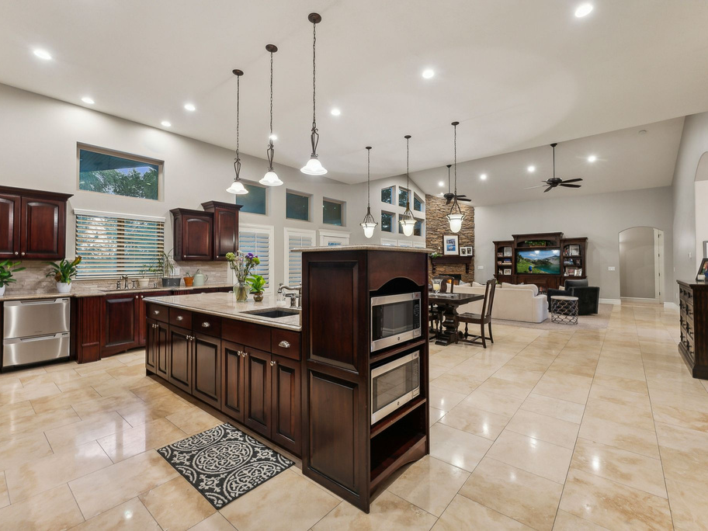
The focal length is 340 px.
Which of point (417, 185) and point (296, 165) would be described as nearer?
point (296, 165)

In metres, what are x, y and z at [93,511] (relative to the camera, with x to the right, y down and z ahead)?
(-1.37, 1.29, 1.79)

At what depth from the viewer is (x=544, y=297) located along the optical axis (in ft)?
23.9

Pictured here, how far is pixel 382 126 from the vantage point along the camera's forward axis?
589 centimetres

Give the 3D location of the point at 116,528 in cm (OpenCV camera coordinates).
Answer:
(-117, 130, 168)

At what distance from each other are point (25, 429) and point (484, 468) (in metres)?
3.46

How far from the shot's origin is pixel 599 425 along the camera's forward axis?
8.70 ft

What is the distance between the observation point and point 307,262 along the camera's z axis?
6.74ft

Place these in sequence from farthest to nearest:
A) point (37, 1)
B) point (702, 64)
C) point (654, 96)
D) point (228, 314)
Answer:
point (654, 96) → point (702, 64) → point (37, 1) → point (228, 314)

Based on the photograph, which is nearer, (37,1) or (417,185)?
(37,1)

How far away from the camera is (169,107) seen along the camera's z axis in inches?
203

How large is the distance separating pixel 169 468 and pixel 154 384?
1743 millimetres

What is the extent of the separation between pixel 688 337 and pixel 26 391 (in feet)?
24.7

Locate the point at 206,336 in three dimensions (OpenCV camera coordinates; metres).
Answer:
(-1.25, 0.60, 2.86)

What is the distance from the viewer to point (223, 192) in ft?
22.6

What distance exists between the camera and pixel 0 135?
4542mm

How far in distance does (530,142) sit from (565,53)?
10.0ft

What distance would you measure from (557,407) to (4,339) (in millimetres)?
6059

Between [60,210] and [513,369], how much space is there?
632 cm

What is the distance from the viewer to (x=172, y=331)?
3.28 m

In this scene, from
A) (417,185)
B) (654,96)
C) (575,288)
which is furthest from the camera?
(417,185)

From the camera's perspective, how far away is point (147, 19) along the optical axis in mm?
3311

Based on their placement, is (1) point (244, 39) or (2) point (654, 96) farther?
(2) point (654, 96)
